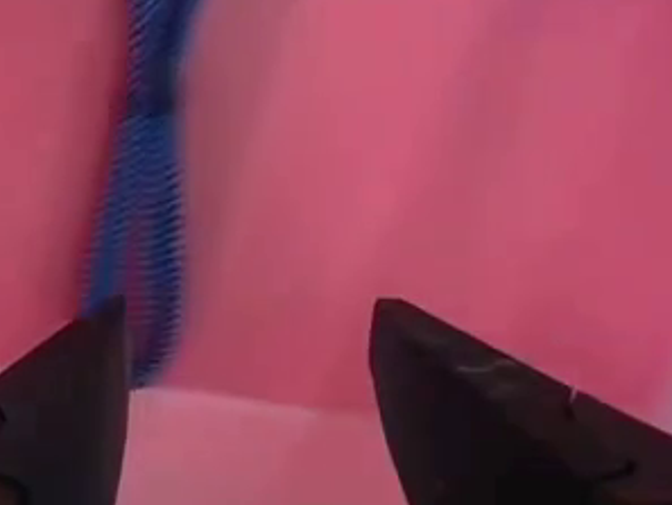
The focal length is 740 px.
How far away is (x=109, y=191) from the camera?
0.504 feet

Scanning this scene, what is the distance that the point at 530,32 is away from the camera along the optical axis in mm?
187

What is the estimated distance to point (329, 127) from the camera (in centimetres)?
17.2

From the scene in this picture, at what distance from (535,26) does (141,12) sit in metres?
0.097

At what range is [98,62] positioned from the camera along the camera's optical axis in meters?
0.143

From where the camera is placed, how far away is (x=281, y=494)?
0.205 meters

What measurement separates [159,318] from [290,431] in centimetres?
5.1

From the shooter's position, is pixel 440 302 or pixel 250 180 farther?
pixel 440 302

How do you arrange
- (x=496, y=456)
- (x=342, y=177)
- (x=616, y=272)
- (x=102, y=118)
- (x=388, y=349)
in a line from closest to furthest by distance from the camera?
(x=496, y=456)
(x=388, y=349)
(x=102, y=118)
(x=342, y=177)
(x=616, y=272)

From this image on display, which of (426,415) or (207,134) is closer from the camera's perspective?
(426,415)

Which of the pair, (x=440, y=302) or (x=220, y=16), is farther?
(x=440, y=302)

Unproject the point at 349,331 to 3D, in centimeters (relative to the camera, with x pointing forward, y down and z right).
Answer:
(19.8, 2.0, 0.3)

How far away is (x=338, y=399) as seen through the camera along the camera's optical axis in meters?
0.206

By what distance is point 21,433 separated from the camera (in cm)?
6.2

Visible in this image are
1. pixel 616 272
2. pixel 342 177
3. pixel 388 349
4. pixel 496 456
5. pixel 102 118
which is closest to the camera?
pixel 496 456

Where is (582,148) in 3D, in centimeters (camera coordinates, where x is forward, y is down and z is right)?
(20.9, -2.8, 6.4)

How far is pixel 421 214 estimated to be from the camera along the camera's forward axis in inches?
7.62

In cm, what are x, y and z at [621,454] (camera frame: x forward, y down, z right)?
(6.9, 1.7, 2.3)

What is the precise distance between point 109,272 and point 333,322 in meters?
0.062

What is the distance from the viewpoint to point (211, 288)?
175mm

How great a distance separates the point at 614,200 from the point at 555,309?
0.035 m

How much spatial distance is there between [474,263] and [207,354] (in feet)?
0.250

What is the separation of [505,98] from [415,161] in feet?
0.091
